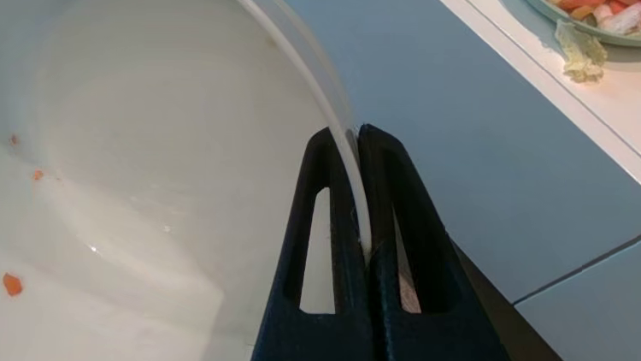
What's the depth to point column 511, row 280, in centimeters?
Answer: 62.4 cm
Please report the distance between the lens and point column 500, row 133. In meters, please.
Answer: 0.484 m
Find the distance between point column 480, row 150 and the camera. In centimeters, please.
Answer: 52.3 cm
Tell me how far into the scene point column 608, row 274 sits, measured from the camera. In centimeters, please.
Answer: 47.8 cm
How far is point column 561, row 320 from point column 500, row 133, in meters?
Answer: 0.234 m
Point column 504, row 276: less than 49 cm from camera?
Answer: no
